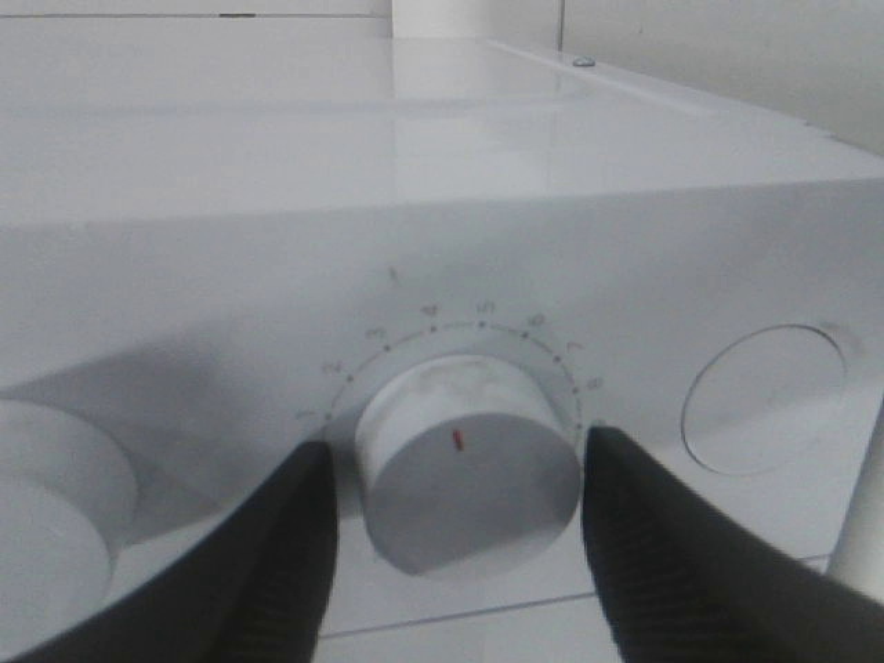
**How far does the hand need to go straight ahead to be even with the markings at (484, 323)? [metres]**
0.008

